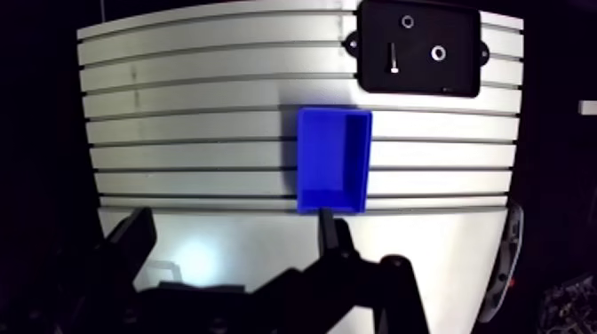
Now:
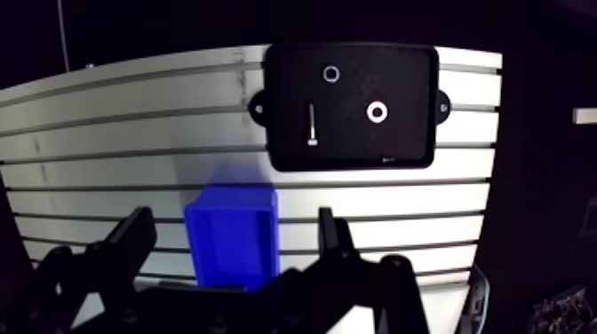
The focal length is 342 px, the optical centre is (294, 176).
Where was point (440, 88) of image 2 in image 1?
[481, 39]
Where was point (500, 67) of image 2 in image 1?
[522, 28]
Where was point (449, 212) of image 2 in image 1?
[490, 140]
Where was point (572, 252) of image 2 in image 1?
[580, 239]
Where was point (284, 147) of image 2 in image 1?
[372, 72]
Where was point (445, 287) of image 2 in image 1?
[489, 208]
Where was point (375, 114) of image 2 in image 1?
[437, 54]
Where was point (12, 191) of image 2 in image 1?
[92, 121]
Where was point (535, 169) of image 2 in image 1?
[545, 155]
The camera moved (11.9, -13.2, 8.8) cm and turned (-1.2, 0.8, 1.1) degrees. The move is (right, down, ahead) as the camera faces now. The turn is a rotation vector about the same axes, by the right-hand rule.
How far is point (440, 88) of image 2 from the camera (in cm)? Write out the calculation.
In image 1: (481, 39)
Lens distortion: too large to triangulate
Estimated depth ≈ 37.9 cm
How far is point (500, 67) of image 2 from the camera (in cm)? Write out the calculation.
In image 1: (522, 28)
Lens distortion: too large to triangulate
Estimated depth ≈ 36.6 cm
